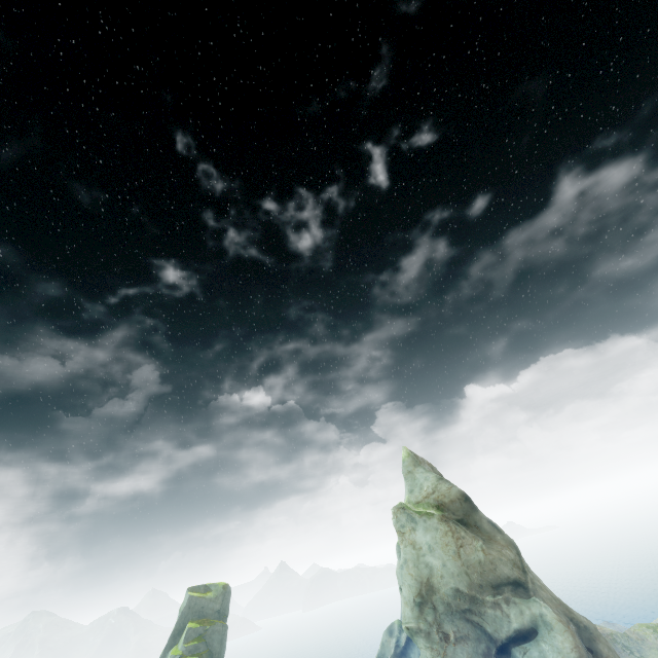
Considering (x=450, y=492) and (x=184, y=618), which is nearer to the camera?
(x=450, y=492)

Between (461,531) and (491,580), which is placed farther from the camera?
(461,531)

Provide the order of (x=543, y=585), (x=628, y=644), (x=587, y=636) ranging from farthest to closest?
(x=628, y=644)
(x=543, y=585)
(x=587, y=636)

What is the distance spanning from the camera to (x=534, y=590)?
3009 centimetres

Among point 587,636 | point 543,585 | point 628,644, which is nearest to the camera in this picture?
point 587,636

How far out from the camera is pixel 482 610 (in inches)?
1166

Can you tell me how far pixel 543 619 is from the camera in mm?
27797

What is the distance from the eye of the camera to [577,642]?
2606cm

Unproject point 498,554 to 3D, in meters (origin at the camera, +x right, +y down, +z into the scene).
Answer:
(16.51, 22.04, 32.12)

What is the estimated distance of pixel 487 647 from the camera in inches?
1125

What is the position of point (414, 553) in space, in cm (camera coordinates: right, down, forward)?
(889, 2326, 3406)

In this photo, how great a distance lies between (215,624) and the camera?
155 feet

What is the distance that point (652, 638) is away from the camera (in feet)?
148

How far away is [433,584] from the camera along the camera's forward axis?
3177 centimetres

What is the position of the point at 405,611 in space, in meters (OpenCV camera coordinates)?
(7.42, 27.33, 31.86)

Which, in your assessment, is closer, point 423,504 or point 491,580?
point 491,580

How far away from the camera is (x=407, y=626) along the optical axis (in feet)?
101

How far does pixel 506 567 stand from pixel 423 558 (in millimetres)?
7695

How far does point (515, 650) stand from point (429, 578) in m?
7.90

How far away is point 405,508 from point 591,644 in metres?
17.4

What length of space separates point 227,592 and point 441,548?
37455 millimetres

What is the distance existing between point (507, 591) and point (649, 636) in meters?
36.4

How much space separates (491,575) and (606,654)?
29.1 ft
